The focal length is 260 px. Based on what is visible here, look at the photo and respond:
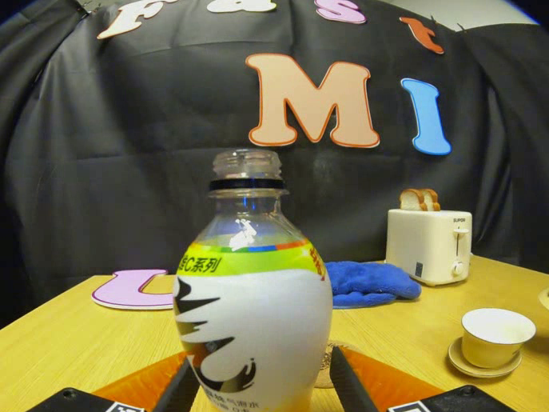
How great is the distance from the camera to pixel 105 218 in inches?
21.71

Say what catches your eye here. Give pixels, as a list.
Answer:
- cream teacup (496, 337)
- water bottle (252, 332)

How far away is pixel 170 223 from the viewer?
0.59m

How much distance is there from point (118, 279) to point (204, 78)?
61.1 centimetres

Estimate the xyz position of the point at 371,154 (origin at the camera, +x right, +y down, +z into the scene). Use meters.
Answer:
(0.270, -0.172, 0.670)

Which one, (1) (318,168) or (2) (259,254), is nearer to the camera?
(2) (259,254)

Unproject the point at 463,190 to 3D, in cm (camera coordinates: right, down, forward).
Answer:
(62.3, -8.2, 68.4)

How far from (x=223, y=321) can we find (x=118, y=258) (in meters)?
0.63

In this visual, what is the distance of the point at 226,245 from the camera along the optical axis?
9.5cm

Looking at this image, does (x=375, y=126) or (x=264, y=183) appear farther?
(x=375, y=126)

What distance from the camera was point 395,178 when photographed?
686 mm

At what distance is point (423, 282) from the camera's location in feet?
1.40

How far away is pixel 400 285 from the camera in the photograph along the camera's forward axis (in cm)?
38.1

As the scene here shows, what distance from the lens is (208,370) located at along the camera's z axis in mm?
83

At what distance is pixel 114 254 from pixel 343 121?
28.31 inches

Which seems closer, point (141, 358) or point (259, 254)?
point (259, 254)

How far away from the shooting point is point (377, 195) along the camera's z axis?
679 millimetres

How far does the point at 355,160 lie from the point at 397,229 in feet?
0.80
